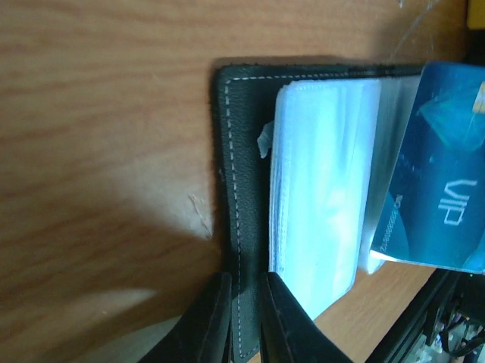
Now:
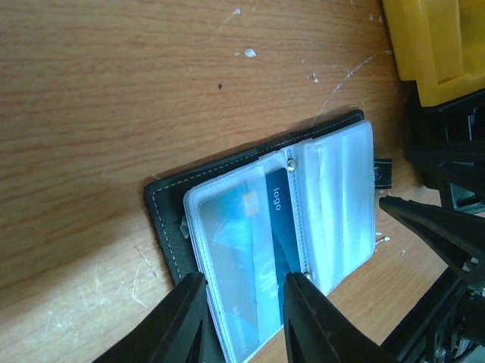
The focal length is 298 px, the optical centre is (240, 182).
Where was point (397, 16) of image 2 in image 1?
out of view
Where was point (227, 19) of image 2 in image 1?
out of view
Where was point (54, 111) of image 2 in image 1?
out of view
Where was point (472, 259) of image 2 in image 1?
out of view
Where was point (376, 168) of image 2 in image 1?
hidden
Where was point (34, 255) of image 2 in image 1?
[48, 195]
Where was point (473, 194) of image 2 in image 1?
out of view
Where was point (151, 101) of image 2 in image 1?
out of view
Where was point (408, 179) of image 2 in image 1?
hidden
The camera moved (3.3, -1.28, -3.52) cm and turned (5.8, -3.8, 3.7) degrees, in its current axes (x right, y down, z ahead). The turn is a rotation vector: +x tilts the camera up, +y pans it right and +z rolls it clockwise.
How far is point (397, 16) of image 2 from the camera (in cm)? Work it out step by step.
Match in image 1: out of view, so can't triangulate
Depth by eye ≈ 19.6 cm
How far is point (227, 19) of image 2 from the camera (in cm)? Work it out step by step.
Match in image 1: out of view, so can't triangulate
Depth by eye ≈ 12.9 cm
